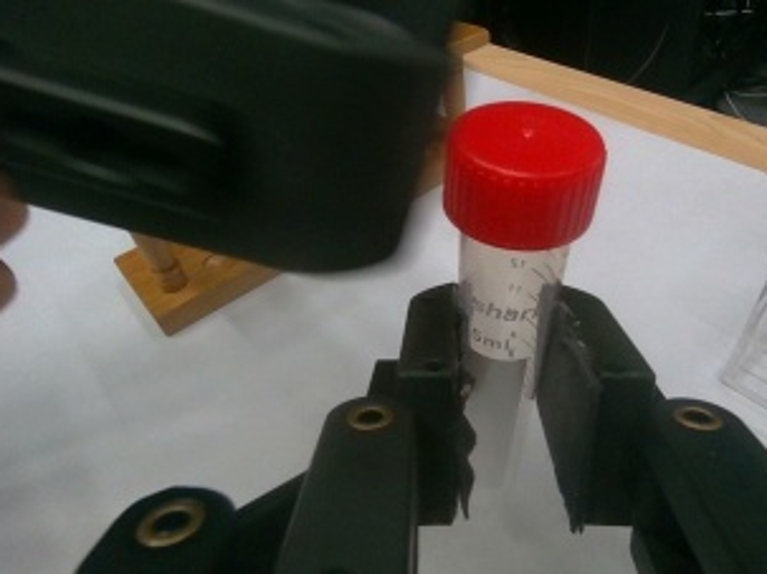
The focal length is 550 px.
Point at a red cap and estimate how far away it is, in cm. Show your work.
Location: (525, 163)
Opposite edges: (447, 165), (597, 187)
Size in the image = sqrt((597 - 447)^2 + (187 - 165)^2) = 152 px
Physical size: about 1.6 cm
Depth = focal length * physical size / size in the image = 550 * 1.6 / 152 = 5.8 cm
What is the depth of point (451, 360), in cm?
7.4
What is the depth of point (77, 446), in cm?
24.2
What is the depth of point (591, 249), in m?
0.310
